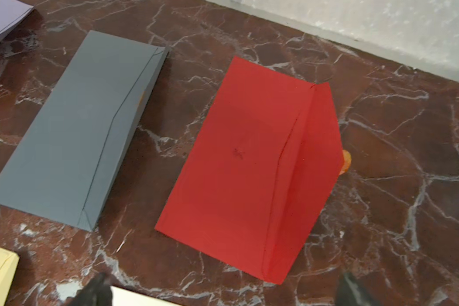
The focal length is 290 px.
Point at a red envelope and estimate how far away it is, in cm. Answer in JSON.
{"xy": [250, 194], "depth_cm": 30.0}
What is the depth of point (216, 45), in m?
0.396
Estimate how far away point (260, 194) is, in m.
0.301
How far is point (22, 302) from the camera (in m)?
0.245
